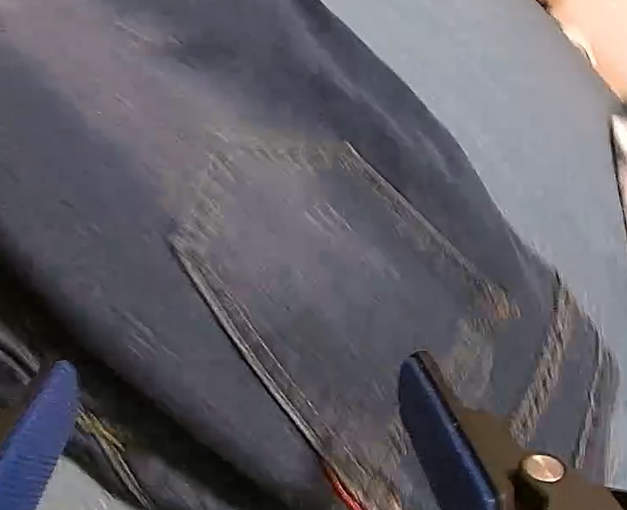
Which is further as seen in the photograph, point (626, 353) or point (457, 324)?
point (626, 353)

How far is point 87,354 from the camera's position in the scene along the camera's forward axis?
5.37 inches

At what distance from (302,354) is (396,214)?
0.310 ft

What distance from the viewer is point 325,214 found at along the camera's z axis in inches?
8.21

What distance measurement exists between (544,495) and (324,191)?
0.161 metres

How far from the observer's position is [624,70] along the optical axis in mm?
1814

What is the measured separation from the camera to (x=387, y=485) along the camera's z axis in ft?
0.521

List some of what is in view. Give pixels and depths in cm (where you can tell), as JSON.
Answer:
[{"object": "pocket", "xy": [323, 279], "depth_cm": 18.9}, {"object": "waistband", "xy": [566, 382]}, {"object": "jeans", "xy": [153, 109]}]

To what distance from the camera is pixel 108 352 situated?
130 mm

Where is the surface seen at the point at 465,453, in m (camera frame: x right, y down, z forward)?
(0.028, 0.035, 0.087)

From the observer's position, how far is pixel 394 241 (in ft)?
0.737

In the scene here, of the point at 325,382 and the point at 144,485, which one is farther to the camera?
the point at 325,382

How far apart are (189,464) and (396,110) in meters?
0.210

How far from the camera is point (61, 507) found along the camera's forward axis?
120 mm

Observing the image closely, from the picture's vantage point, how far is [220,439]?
5.37 inches

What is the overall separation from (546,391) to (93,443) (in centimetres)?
20.2

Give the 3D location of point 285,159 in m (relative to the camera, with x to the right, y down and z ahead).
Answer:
(-0.011, -0.039, 0.212)

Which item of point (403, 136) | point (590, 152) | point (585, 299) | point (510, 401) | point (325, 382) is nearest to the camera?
point (325, 382)
